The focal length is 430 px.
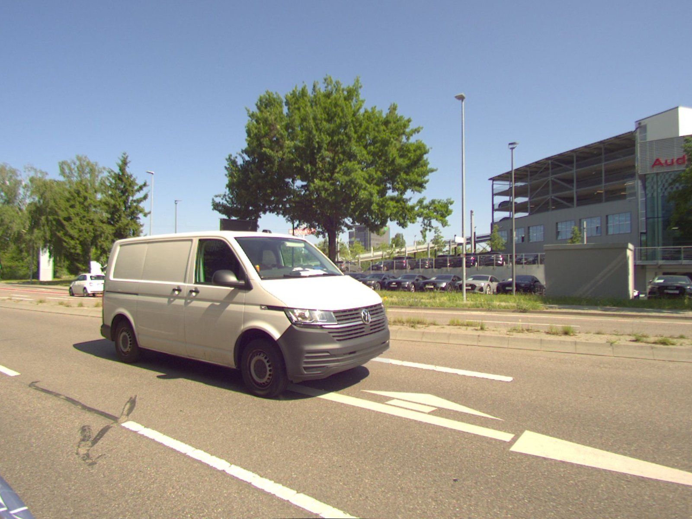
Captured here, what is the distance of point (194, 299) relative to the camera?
5.41 m

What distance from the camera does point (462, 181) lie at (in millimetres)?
22190

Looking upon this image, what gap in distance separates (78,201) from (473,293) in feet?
147

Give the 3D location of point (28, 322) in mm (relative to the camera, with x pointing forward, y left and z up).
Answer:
(11880, 9036, -1748)

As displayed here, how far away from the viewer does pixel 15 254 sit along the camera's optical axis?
223 ft

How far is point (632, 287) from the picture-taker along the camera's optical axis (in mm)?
22586

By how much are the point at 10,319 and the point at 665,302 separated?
2490 centimetres

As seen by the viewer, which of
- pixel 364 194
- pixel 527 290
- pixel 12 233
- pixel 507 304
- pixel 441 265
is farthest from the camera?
pixel 12 233

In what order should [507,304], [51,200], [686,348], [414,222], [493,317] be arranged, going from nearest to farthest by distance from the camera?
[686,348], [493,317], [507,304], [414,222], [51,200]

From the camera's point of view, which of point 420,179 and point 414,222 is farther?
point 414,222

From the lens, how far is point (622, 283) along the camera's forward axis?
21203 mm

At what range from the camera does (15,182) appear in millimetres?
64355

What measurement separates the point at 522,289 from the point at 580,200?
220 feet

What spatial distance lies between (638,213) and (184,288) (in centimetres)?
7467

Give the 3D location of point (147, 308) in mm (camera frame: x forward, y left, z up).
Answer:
(5958, 2796, -673)

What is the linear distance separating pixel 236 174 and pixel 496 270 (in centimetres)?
2596

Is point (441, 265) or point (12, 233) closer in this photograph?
point (441, 265)

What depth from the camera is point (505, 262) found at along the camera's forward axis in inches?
1580

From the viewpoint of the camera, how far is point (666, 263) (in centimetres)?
3215

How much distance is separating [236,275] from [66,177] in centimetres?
5941

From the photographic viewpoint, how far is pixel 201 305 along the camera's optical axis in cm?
532

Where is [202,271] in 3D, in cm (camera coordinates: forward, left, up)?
(561, 190, -16)

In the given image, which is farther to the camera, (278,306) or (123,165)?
(123,165)
